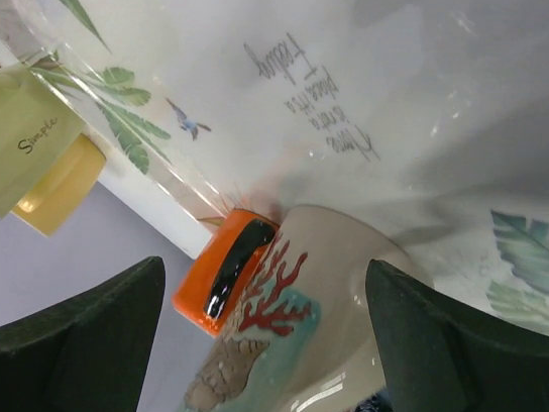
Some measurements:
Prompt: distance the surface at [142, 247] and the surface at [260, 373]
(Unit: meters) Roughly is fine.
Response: 0.53 meters

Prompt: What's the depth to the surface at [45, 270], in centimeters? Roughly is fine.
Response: 58 centimeters

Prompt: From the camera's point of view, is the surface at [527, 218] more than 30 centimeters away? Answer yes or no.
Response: no

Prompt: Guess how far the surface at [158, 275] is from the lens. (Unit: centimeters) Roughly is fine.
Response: 14 centimeters

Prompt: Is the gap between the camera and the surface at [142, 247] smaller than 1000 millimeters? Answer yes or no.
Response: yes

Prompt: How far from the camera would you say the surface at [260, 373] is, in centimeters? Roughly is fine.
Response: 17 centimeters

